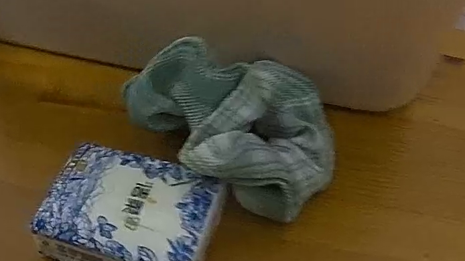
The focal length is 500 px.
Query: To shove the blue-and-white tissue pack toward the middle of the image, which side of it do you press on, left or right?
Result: left
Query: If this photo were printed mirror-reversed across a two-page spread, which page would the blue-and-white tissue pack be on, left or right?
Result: right
